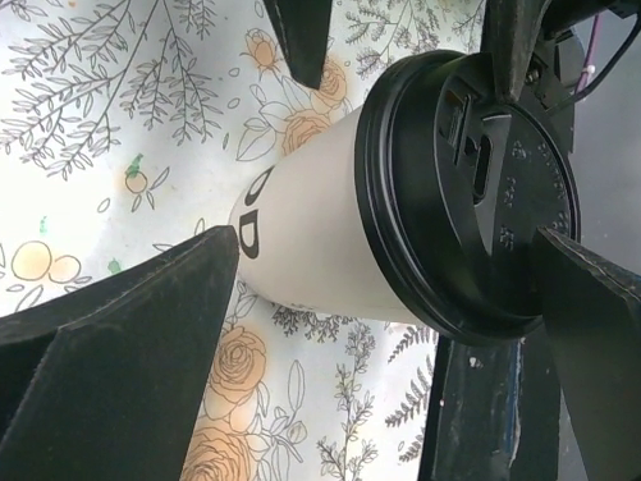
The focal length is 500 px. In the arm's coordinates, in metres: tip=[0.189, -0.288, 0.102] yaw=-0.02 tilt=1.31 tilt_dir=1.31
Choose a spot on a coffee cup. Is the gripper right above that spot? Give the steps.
Coffee cup: at (404, 215)
Spot straight below the gripper: (383, 239)
Error right in the picture ≈ -0.013 m (measured parallel to the ground, though from here the point appears right of the landing spot)
Error up in the picture ≈ 0.001 m
Picture right, in the arm's axes = (cos(yaw), sin(yaw)) = (cos(-0.02), sin(-0.02)) = (1.000, -0.020)
Picture up, in the arm's axes = (-sin(yaw), cos(yaw)) = (0.020, 1.000)
Move = error right × picture right + error up × picture up = -0.013 × (1.000, -0.020) + 0.001 × (0.020, 1.000) = (-0.013, 0.001) m
New position = tip + move = (0.189, -0.288) + (-0.013, 0.001) = (0.176, -0.287) m
Distance to move = √((-0.013)² + 0.001²) = 0.013 m
Lined up (within 0.02 m)? 0.013 < 0.02, so yes
